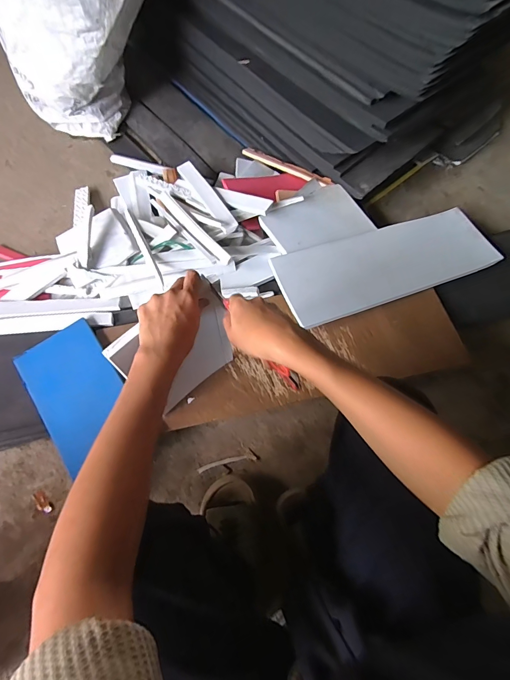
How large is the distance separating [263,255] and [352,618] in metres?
0.62

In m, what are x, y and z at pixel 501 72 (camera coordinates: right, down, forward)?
(0.597, -0.652, 0.879)

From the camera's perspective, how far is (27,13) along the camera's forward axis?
72.9 cm

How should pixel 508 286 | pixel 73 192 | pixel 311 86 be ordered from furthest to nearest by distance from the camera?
pixel 73 192 → pixel 508 286 → pixel 311 86

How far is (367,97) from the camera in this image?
66.5 centimetres

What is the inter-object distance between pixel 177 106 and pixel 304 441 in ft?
3.31

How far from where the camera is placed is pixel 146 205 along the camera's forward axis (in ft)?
2.82

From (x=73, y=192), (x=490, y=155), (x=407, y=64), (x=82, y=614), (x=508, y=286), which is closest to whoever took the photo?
(x=82, y=614)

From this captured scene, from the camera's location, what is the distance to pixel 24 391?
26.45 inches

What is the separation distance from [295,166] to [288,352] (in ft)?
2.43

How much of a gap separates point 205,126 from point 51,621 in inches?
44.19

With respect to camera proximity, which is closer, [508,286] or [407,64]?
[407,64]

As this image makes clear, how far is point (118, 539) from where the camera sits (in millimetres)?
256

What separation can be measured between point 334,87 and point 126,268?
21.77 inches

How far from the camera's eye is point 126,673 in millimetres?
183

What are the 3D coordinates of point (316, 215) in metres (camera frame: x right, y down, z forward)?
(0.139, -0.286, 0.823)

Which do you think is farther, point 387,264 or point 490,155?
point 490,155

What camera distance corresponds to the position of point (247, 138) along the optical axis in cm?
99.4

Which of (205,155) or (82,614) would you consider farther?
(205,155)

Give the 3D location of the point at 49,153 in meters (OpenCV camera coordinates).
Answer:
(-0.569, -0.520, 0.976)

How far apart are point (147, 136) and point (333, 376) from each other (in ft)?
3.19

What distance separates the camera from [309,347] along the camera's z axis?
0.34 metres

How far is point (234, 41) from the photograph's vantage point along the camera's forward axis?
82.8cm
